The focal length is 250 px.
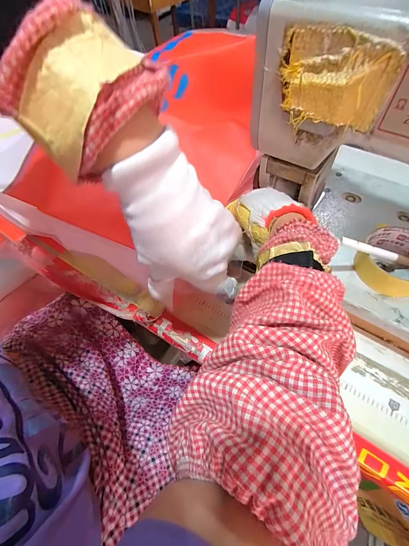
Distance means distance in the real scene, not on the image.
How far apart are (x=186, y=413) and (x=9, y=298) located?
0.711 metres

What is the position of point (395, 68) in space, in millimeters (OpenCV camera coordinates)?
(135, -141, 185)

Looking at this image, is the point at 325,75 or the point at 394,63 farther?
the point at 325,75

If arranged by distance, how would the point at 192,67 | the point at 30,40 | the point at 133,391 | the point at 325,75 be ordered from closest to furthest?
1. the point at 30,40
2. the point at 325,75
3. the point at 192,67
4. the point at 133,391

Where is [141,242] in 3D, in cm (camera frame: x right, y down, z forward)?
(-4.3, -1.9, 18.0)

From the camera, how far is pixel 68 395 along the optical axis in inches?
13.14

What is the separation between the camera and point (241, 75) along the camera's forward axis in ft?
1.273

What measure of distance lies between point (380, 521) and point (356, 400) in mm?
463

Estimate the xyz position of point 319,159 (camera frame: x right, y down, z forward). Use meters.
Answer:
(0.119, -0.112, 0.263)

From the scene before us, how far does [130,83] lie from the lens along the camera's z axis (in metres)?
0.133

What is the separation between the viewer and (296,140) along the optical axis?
26.0cm

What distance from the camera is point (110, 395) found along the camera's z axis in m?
0.362

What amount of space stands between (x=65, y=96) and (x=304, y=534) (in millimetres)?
208

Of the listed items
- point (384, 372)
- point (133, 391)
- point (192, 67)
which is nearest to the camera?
point (384, 372)

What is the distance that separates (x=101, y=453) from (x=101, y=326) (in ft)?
0.707

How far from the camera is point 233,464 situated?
0.097 metres

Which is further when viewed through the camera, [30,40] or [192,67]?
[192,67]

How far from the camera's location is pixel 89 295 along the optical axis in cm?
35.7

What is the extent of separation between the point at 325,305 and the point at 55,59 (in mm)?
189

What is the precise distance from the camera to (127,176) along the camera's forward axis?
0.482 ft

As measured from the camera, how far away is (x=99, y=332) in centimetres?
45.0

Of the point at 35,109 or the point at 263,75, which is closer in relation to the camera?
the point at 35,109

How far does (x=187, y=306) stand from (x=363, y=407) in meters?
0.237
